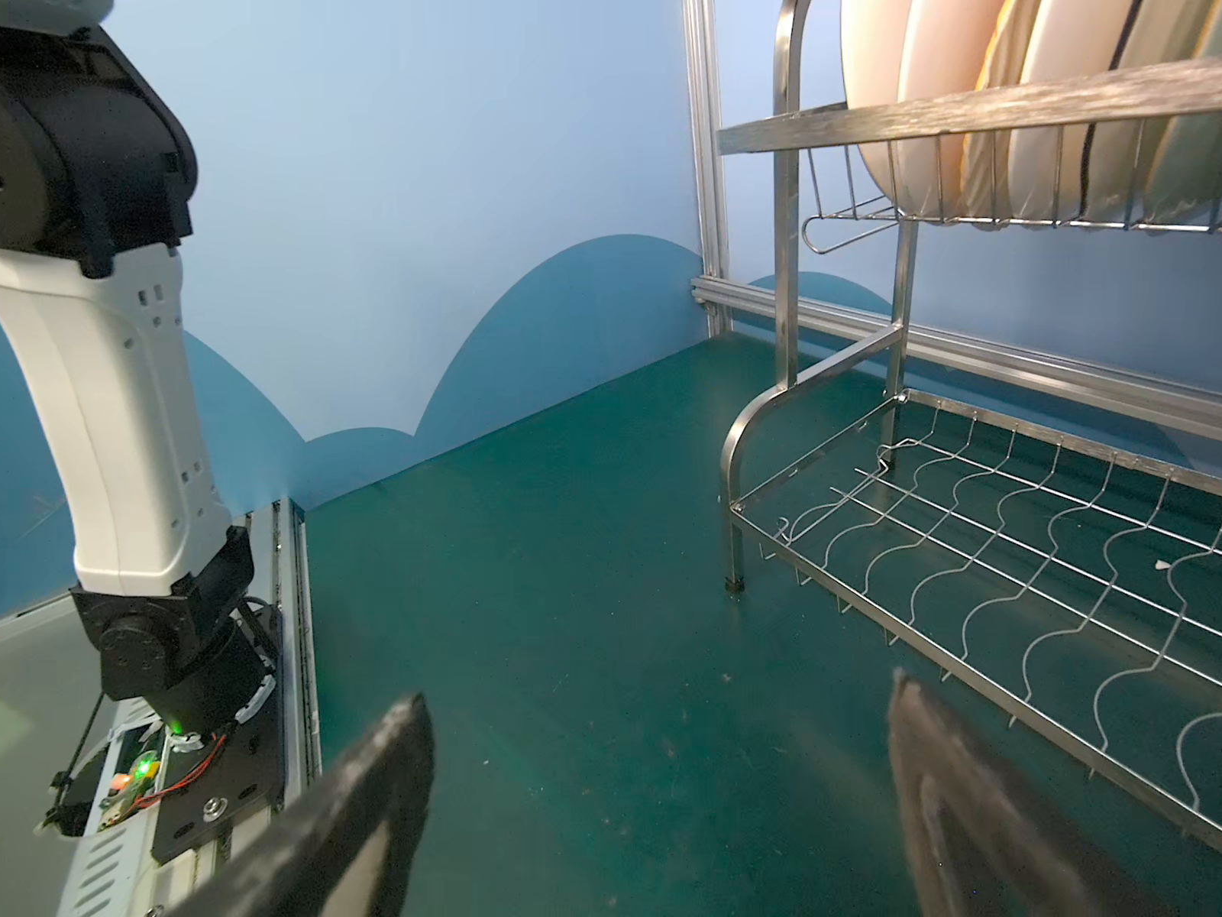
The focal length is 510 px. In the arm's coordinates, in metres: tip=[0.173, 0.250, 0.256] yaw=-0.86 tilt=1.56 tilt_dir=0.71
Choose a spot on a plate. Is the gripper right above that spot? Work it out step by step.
Plate: pixel (1078, 43)
Where the gripper would land: below the picture
Error right in the picture ≈ 0.161 m
Error up in the picture ≈ 0.145 m
Picture right, in the arm's axes = (cos(yaw), sin(yaw)) = (cos(-0.86), sin(-0.86)) = (0.652, -0.758)
Picture up, in the arm's axes = (-sin(yaw), cos(yaw)) = (0.758, 0.652)
Move = error right × picture right + error up × picture up = 0.161 × (0.652, -0.758) + 0.145 × (0.758, 0.652) = (0.215, -0.027) m
Goal = tip + move = (0.173, 0.250) + (0.215, -0.027) = (0.388, 0.223) m
Length of the move = √(0.215² + (-0.027)²) = 0.217 m
Lined up (within 0.02 m)? 0.217 ≥ 0.02, so no
